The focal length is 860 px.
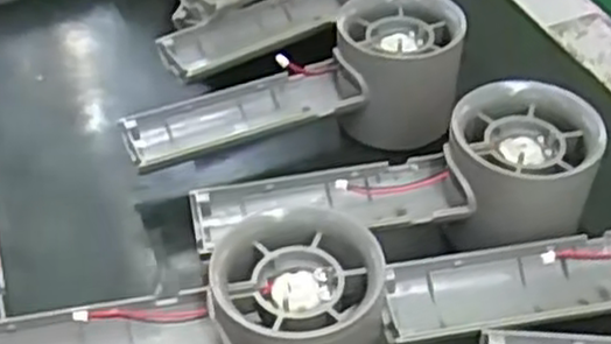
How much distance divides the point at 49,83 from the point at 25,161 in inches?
2.34

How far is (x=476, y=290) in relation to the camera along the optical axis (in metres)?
0.314

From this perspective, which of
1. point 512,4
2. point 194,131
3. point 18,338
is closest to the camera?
point 18,338

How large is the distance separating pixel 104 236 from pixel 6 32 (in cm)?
18.6

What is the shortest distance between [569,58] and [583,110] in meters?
0.133

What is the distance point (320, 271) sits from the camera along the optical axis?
0.293 metres

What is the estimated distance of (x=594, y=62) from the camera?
1.484ft

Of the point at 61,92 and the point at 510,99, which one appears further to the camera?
the point at 61,92

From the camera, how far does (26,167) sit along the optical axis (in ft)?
1.292

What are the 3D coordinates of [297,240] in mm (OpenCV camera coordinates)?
(-3, 24, 302)

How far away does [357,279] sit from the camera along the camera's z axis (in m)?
0.291

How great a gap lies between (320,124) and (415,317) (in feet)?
0.403

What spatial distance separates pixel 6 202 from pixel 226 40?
0.132 metres

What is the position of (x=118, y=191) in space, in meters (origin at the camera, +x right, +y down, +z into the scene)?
(-0.084, 0.009, 0.385)

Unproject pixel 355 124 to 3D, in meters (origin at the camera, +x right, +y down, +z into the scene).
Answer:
(0.023, -0.022, 0.402)

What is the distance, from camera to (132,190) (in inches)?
15.23

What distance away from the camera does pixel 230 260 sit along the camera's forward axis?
28.9 cm

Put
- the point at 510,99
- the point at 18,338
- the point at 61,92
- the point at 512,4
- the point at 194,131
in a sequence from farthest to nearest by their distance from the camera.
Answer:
1. the point at 512,4
2. the point at 61,92
3. the point at 194,131
4. the point at 510,99
5. the point at 18,338

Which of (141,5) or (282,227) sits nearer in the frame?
(282,227)

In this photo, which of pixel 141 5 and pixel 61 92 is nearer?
pixel 61 92

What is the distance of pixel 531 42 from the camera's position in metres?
0.477

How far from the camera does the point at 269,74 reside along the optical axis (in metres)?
0.398
